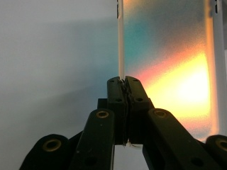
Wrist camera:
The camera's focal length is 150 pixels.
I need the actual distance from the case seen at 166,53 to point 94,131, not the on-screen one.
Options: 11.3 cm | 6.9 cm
6.9 cm
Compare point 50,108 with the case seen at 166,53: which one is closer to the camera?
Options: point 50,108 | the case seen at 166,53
the case seen at 166,53
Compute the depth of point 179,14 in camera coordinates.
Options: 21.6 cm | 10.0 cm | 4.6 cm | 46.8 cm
10.0 cm
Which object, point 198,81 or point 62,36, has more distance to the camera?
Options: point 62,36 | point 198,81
point 62,36
